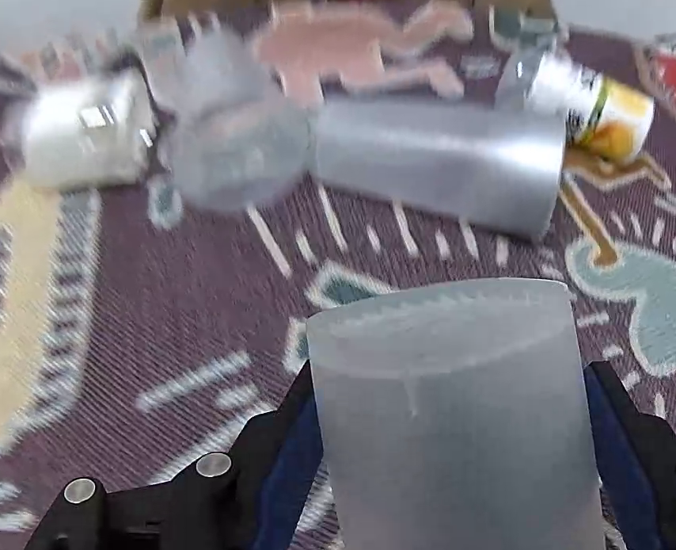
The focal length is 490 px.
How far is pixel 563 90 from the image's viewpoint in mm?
332

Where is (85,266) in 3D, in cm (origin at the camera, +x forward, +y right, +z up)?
(27.9, -16.1, 0.2)

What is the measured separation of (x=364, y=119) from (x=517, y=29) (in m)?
0.279

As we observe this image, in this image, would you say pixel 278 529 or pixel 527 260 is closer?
pixel 278 529

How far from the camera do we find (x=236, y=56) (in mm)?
326

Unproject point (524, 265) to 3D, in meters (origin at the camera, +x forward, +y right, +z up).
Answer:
(0.295, 0.118, 0.006)

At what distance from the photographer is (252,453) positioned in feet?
0.295

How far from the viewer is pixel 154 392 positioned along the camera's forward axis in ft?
0.782

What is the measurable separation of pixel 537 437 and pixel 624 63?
53.5 cm

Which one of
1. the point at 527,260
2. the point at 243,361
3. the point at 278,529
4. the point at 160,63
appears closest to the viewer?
the point at 278,529

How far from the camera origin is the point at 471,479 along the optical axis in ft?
0.310

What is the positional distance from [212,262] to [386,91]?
22.1cm

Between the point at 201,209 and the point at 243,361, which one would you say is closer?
the point at 243,361

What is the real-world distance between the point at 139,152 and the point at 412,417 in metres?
0.282

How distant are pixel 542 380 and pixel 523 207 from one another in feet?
0.621

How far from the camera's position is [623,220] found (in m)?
0.324

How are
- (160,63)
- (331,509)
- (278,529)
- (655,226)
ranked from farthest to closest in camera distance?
(160,63) → (655,226) → (331,509) → (278,529)

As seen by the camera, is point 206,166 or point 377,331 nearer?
point 377,331

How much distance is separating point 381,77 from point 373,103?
138mm

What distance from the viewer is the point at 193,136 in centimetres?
28.8

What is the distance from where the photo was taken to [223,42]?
338 millimetres

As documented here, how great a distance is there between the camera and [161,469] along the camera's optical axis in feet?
0.707

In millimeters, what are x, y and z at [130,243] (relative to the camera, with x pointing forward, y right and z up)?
(291, -134, 17)
